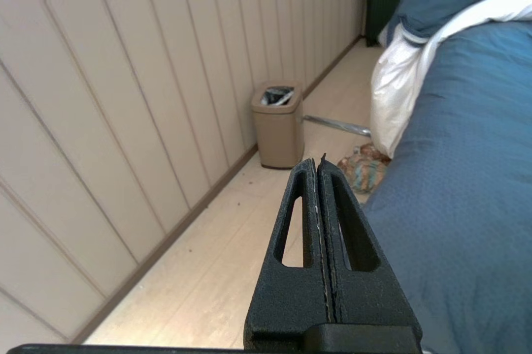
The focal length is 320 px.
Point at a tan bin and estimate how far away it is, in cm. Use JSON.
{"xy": [278, 125], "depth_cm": 113.5}
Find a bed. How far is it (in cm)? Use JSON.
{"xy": [489, 196], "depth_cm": 37.8}
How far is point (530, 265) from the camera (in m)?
0.338
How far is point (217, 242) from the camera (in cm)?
102.7
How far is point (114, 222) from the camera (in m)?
0.863
